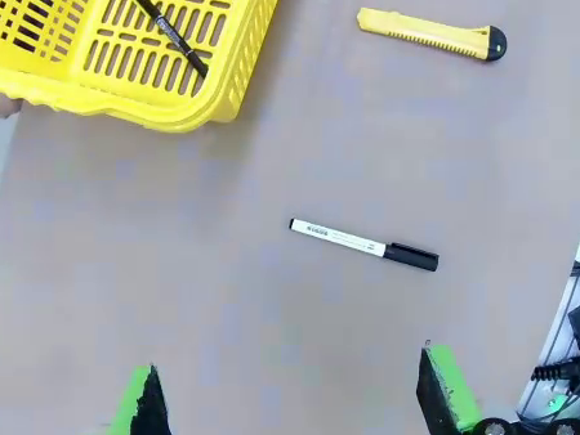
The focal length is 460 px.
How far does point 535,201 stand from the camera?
406 millimetres

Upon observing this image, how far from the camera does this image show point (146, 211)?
1.422ft

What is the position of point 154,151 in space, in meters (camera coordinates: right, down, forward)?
(-0.130, -0.065, 0.433)

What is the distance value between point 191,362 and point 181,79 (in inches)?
10.84

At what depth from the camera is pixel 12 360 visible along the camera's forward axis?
44.7cm

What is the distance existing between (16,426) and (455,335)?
50.4 cm

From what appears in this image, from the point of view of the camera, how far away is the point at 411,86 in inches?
16.33

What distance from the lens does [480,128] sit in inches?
16.15

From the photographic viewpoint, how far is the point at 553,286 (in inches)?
15.91

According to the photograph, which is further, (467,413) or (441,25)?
(441,25)

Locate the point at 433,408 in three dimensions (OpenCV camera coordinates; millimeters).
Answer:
(41, 54, 120)

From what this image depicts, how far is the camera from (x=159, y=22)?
16.31 inches

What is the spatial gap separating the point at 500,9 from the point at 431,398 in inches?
16.67

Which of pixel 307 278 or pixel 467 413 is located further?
pixel 307 278

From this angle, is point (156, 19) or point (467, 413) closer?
point (467, 413)

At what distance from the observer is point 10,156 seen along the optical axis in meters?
0.445

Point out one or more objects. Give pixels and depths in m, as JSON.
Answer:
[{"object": "black cap", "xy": [413, 256], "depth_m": 0.407}, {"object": "thin black pen", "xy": [172, 31], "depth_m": 0.414}]

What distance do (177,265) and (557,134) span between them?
39.5 cm
